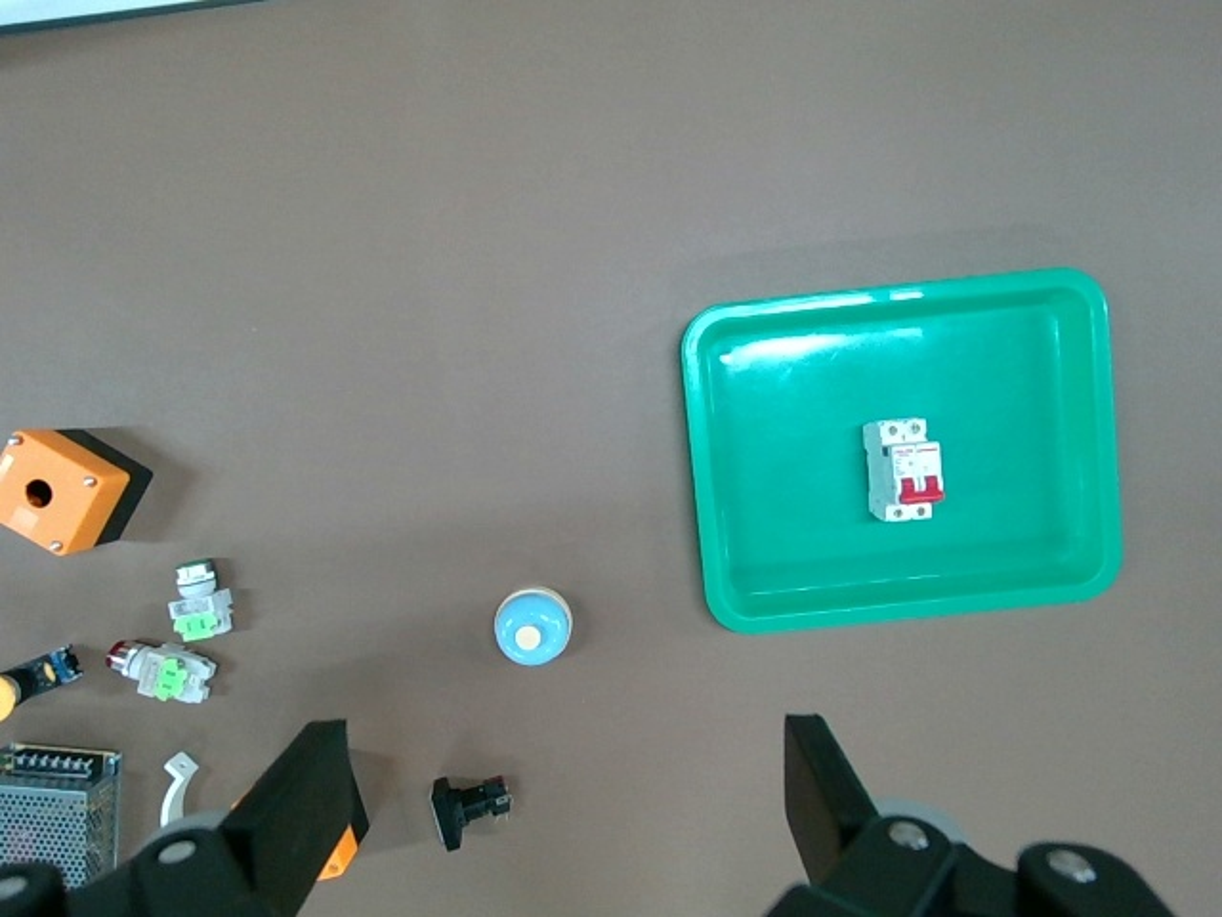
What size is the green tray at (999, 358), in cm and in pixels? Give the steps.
Physical size ≈ 33.3 cm
Edges: (694, 473), (1114, 430)
Apparent size = √((1114 - 694)² + (473 - 430)²) = 422 px
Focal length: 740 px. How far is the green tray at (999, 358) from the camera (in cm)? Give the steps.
Depth = focal length · physical size / apparent size = 740 · 33.3 / 422 = 58.4 cm
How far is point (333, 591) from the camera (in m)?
0.630
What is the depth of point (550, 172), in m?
0.599
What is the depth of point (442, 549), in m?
0.624
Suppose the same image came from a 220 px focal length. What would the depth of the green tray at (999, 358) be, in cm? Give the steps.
Depth = focal length · physical size / apparent size = 220 · 33.3 / 422 = 17.4 cm
